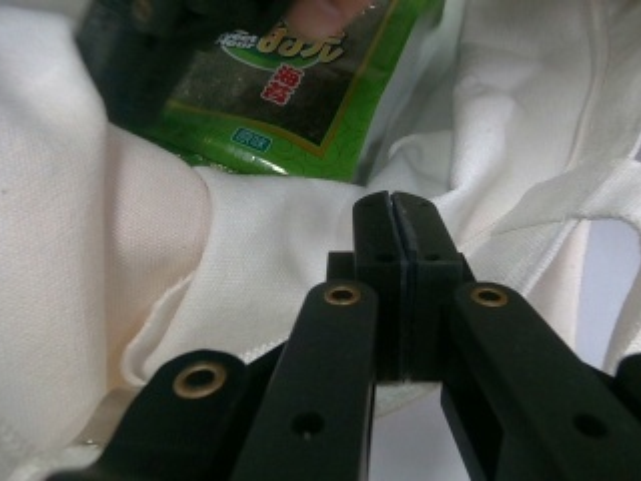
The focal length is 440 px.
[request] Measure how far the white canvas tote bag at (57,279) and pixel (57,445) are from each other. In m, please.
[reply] ~0.033 m
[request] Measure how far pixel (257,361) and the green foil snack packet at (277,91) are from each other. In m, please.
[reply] ~0.123 m
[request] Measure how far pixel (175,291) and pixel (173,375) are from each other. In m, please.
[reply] ~0.054 m
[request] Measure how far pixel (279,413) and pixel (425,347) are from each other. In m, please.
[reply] ~0.039 m
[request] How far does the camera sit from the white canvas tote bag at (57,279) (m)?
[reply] About 0.098 m from the camera.
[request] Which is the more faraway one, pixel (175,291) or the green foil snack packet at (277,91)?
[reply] It's the green foil snack packet at (277,91).
